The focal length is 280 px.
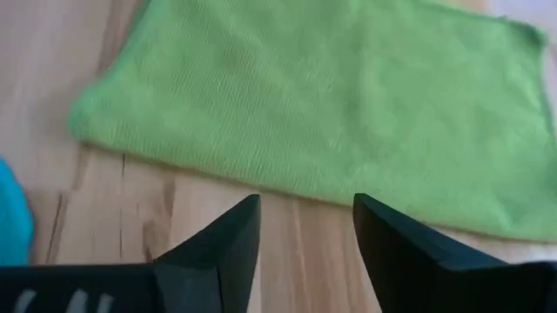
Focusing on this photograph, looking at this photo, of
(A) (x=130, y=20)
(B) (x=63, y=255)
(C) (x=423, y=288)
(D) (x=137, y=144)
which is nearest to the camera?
(C) (x=423, y=288)

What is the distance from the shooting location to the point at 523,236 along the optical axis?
0.170 m

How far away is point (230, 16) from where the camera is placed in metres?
0.196

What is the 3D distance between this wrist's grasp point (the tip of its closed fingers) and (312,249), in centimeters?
4.6

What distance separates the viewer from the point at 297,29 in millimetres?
201

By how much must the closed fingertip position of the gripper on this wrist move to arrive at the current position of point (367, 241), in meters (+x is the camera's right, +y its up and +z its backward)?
(0.018, -0.008, 0.019)

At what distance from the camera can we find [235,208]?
9.1cm

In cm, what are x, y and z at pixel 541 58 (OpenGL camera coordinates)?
(22.7, 8.6, -24.2)

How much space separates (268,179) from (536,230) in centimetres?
17.0

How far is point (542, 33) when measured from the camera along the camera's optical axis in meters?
0.257

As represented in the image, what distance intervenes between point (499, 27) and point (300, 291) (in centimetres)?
28.3

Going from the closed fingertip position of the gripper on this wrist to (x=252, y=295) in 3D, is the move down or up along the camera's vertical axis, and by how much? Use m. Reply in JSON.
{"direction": "down", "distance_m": 0.046}

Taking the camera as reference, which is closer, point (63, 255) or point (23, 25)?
point (63, 255)

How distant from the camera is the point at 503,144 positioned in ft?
0.639

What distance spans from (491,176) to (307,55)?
0.478ft

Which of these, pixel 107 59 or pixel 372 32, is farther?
pixel 372 32

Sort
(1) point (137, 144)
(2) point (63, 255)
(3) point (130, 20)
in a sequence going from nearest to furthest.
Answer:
(2) point (63, 255), (1) point (137, 144), (3) point (130, 20)

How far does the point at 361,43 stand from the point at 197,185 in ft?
0.510

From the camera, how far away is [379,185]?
165 millimetres

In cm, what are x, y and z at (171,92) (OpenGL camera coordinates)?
(-6.3, 3.8, -16.4)

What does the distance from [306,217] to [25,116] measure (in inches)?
6.12

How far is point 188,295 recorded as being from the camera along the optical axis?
4.3 centimetres

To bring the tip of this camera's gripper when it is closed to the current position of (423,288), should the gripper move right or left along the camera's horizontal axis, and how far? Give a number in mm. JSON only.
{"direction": "right", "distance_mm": 22}

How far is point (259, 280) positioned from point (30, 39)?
188 mm

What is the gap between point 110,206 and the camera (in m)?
0.135

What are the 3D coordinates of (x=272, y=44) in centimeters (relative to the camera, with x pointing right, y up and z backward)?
(-0.5, 7.7, -19.2)
